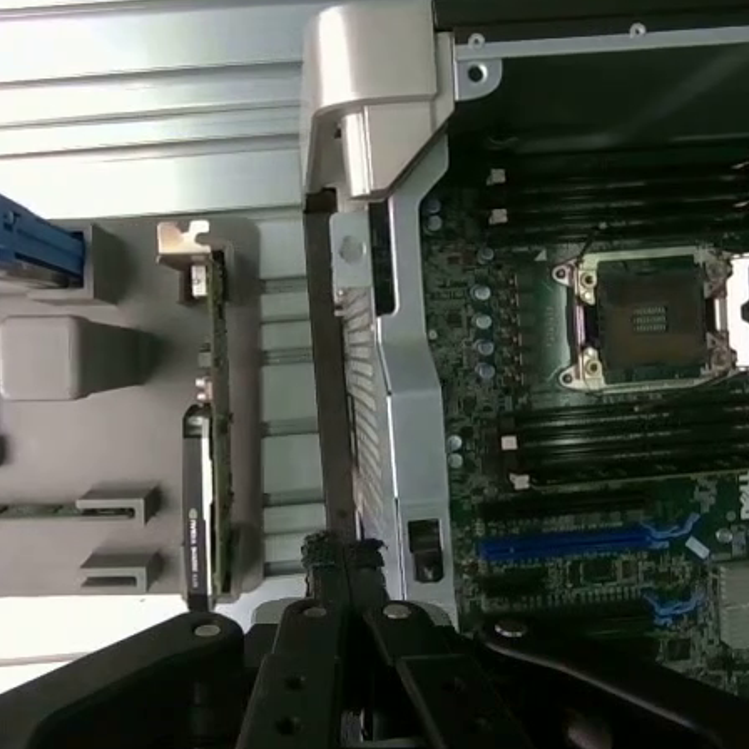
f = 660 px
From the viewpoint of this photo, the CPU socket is 35.0 cm away.
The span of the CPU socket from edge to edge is 8.4 cm.
